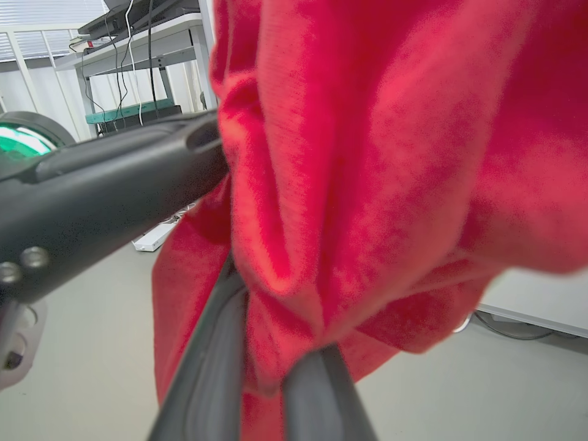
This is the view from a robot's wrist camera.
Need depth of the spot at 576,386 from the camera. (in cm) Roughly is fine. 59 cm.
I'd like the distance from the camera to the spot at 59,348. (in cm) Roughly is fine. 78 cm.
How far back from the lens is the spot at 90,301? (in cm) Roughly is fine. 95 cm.
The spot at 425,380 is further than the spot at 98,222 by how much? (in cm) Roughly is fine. 57 cm.
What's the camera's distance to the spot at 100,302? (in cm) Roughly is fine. 94 cm.
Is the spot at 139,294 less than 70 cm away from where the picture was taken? No.
